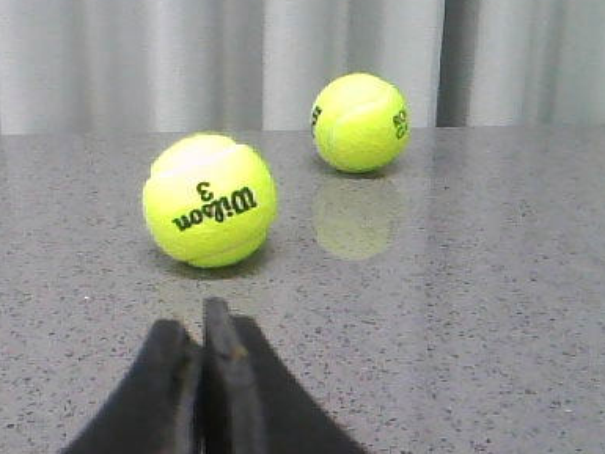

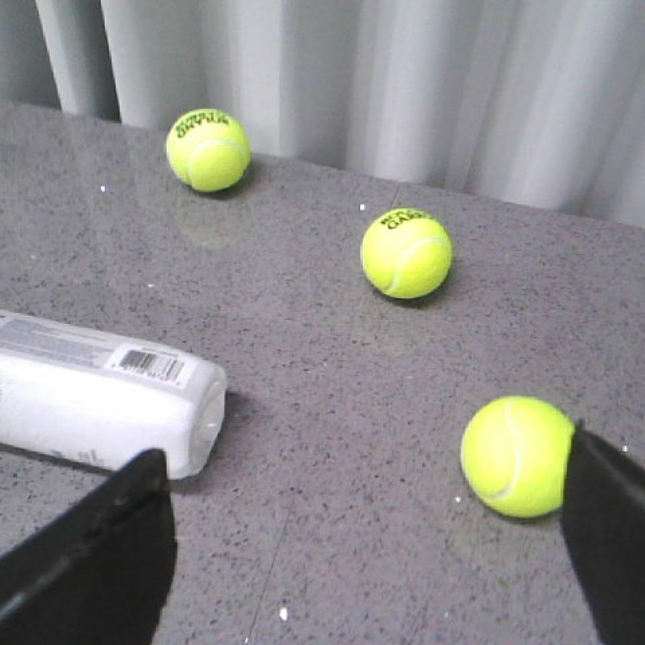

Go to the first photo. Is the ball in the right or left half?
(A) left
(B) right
A
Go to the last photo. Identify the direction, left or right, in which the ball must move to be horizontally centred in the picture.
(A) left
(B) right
A
